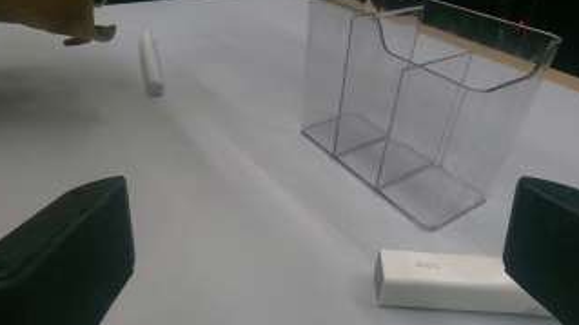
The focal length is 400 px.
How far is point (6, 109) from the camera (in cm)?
31.5
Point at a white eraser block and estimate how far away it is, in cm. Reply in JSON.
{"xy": [432, 280], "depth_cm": 16.9}
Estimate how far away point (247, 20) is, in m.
0.526
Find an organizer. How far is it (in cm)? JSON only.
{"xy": [423, 69], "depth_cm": 18.6}
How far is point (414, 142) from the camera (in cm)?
20.5
